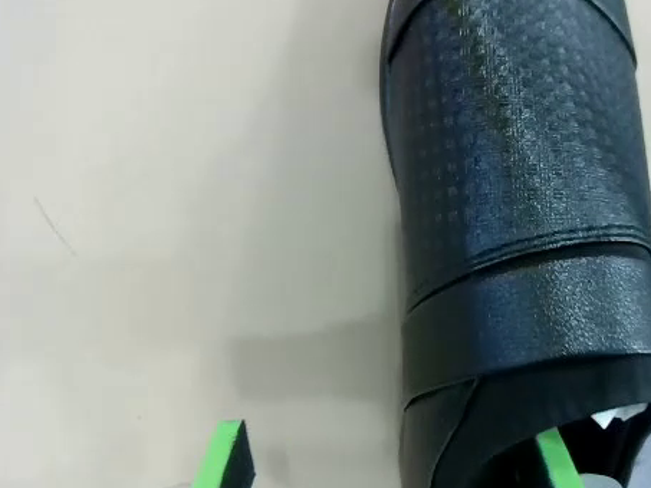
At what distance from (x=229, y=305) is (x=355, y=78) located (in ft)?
0.31

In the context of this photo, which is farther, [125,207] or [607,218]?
[125,207]

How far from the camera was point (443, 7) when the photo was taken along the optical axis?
13.0 cm

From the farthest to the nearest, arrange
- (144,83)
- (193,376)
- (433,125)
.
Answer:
1. (193,376)
2. (144,83)
3. (433,125)

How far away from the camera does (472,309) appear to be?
113 millimetres

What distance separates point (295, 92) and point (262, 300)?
0.08 m

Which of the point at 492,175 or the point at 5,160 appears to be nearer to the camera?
the point at 492,175

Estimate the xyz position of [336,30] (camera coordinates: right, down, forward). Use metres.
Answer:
(0.003, -0.072, 0.167)

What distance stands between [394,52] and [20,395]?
0.683 ft

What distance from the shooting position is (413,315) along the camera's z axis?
137 mm

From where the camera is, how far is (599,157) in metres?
0.11

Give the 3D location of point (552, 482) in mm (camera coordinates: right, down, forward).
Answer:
(47, 50, 94)

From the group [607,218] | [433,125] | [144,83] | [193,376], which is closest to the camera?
[607,218]

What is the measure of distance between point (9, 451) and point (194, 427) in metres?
0.10

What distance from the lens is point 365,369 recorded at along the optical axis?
200 millimetres

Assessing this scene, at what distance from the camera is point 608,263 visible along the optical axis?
0.10m

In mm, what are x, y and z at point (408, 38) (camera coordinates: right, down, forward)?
(23, -60, 142)

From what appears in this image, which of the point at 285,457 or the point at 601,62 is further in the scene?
the point at 285,457

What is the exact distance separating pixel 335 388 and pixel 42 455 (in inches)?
5.81

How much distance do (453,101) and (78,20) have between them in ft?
0.44

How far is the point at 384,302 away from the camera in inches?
7.58

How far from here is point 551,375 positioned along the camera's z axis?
3.86 inches

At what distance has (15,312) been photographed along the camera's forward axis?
19.1cm
